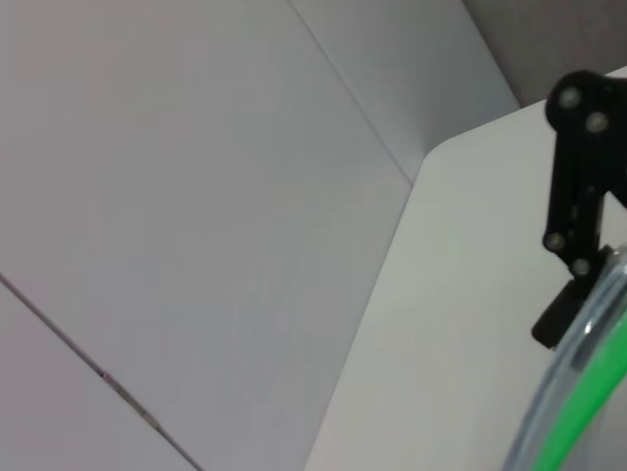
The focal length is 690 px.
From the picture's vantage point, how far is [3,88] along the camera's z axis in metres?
0.37

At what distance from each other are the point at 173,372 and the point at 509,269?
0.843 feet

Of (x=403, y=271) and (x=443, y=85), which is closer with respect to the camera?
(x=403, y=271)

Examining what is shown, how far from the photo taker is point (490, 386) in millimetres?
440

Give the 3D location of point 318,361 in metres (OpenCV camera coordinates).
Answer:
(0.004, 0.096, 0.527)

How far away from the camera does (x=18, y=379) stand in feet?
1.12

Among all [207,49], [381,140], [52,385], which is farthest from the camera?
[381,140]

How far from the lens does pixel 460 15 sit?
0.86 m

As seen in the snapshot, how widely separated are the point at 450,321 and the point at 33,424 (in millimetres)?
296

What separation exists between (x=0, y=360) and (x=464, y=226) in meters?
0.39

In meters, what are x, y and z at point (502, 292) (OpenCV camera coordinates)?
(0.135, 0.041, 0.501)

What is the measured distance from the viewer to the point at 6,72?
14.87 inches

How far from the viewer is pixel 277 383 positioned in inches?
19.18

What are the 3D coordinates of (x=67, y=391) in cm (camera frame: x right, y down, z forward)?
(-12.9, 8.2, 36.1)

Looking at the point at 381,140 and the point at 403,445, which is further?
the point at 381,140

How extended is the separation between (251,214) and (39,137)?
166 millimetres

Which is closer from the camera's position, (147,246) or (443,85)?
(147,246)

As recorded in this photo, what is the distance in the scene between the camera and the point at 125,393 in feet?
1.27

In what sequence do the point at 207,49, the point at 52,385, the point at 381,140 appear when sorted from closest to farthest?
the point at 52,385 < the point at 207,49 < the point at 381,140

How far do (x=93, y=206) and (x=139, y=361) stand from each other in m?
0.09

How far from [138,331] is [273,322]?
119mm

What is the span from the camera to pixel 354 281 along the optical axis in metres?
0.59

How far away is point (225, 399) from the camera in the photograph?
446 millimetres
